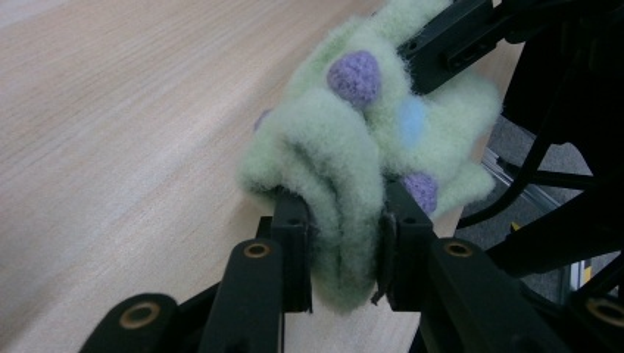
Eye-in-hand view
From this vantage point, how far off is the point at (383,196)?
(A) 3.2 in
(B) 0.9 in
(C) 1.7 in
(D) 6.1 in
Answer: (A) 3.2 in
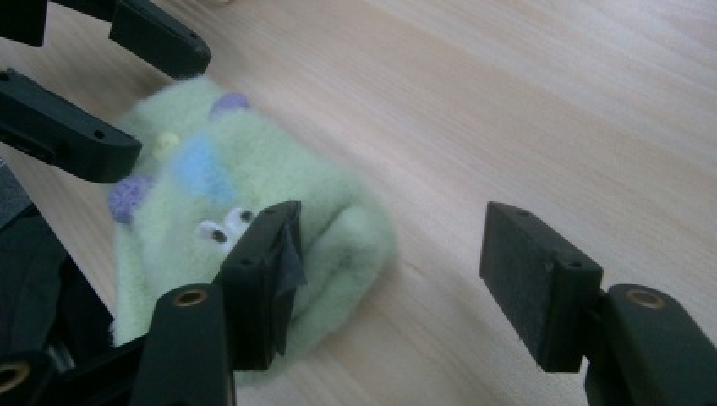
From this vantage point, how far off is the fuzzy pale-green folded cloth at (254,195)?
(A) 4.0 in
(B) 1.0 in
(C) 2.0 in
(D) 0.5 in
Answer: (A) 4.0 in
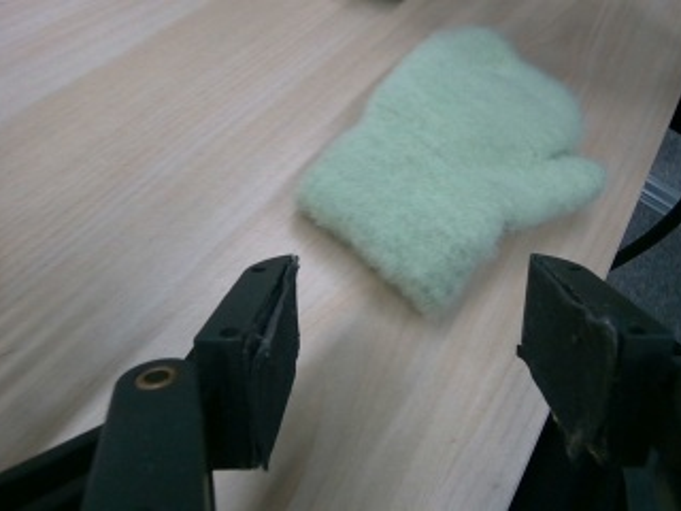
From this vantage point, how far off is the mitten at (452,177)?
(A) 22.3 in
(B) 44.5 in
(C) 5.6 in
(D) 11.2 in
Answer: (C) 5.6 in
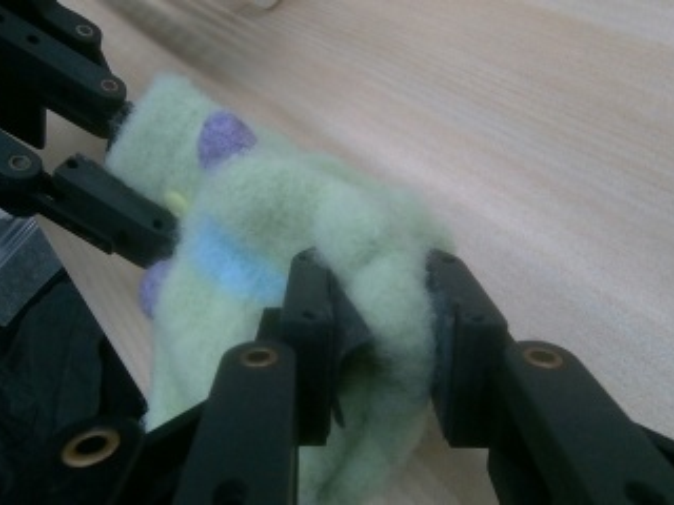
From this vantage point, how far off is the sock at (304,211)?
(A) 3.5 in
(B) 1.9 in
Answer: (A) 3.5 in
